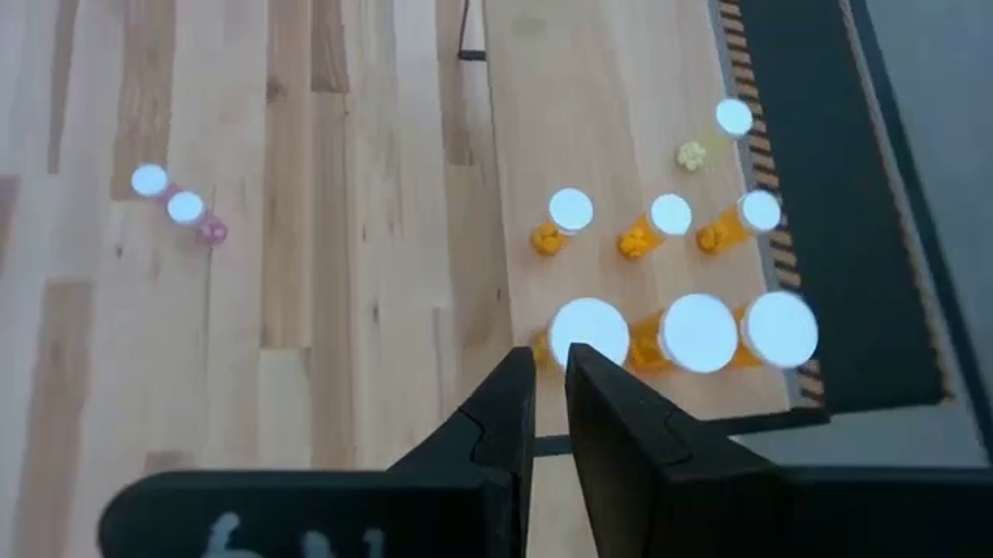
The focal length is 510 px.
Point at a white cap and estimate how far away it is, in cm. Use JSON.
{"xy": [698, 332], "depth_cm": 28.4}
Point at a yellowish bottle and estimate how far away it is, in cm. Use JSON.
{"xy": [663, 223], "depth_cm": 30.6}
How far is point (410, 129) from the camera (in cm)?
52.2
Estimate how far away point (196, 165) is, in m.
0.478
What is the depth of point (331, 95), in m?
0.518
